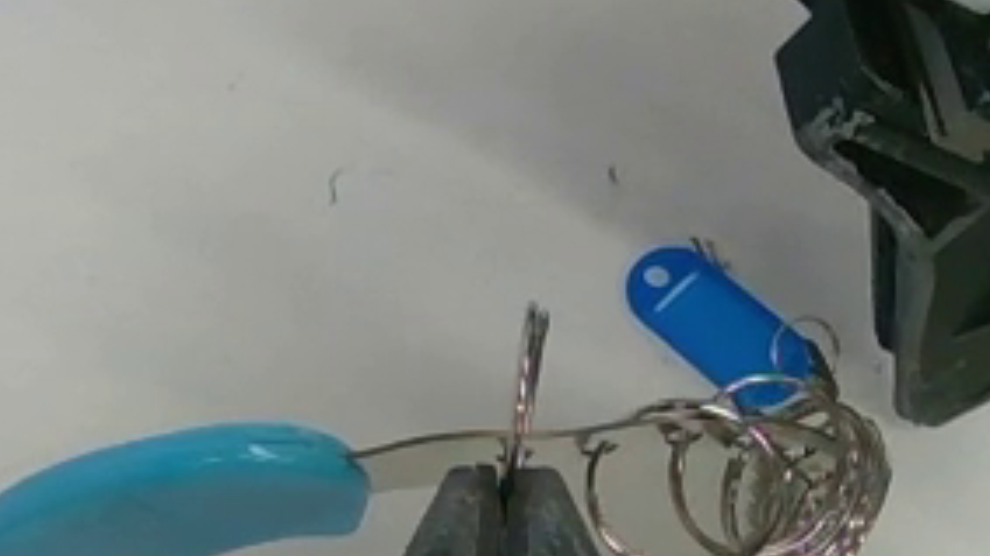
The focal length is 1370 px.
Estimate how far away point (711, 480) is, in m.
0.292
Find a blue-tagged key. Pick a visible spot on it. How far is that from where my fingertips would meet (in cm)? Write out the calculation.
Where the fingertips would meet: pixel (503, 495), depth ≈ 14.9 cm
Blue-tagged key: pixel (687, 295), depth ≈ 31.8 cm
Forward = object depth - fingertip depth = 31.8 - 14.9 = 16.9 cm
Right of the fingertips ≈ 4.0 cm
Down from the fingertips ≈ -2.5 cm
Straight-line distance = sqrt(forward^2 + right^2 + down^2) = sqrt(16.9^2 + 4.0^2 + (-2.5)^2) = 17.5 cm
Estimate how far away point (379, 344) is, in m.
0.314
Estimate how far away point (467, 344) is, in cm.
31.4
